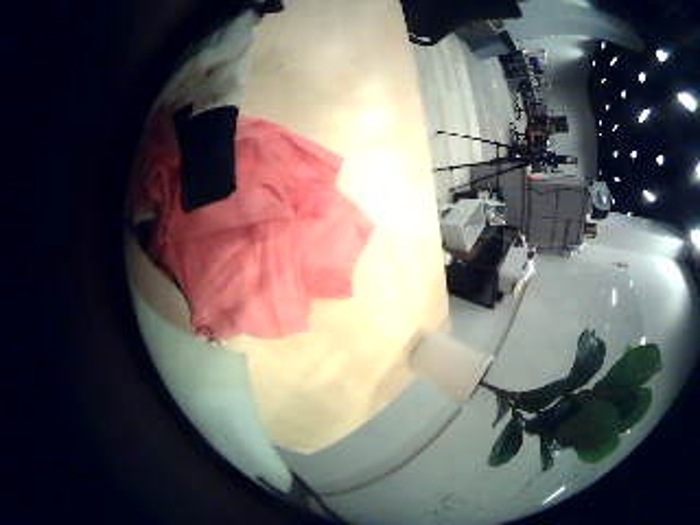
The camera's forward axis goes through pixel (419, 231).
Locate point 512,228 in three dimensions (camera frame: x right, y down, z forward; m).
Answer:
(0.978, -0.027, 1.592)

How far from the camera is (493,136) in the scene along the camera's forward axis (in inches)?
100.91

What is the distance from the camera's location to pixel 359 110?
0.758 ft

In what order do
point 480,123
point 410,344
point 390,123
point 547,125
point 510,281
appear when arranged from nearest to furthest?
point 390,123 → point 410,344 → point 510,281 → point 480,123 → point 547,125

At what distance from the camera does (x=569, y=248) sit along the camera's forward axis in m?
1.449

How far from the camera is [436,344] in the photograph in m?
0.436

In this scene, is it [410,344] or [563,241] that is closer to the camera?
[410,344]

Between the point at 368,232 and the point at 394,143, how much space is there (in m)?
0.182

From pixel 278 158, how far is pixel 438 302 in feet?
1.700

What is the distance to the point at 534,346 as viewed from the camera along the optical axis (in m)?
0.786

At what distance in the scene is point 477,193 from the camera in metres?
1.733

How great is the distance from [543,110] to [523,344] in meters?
6.035

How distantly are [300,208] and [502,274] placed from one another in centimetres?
118.1

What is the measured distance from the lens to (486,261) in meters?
1.201

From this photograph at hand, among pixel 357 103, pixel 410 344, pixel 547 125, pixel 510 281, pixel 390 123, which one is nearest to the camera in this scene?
pixel 357 103

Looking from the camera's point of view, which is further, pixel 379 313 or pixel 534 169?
pixel 534 169

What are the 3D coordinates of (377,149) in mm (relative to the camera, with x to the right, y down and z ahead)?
(-77, -147, 273)

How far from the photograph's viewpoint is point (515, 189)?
167.6 cm

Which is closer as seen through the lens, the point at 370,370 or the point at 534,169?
the point at 370,370

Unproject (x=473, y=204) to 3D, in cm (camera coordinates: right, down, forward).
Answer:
(46.6, -23.3, 138.6)

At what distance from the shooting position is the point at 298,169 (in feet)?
0.483

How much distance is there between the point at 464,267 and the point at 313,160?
48.52 inches

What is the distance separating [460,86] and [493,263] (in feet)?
7.279
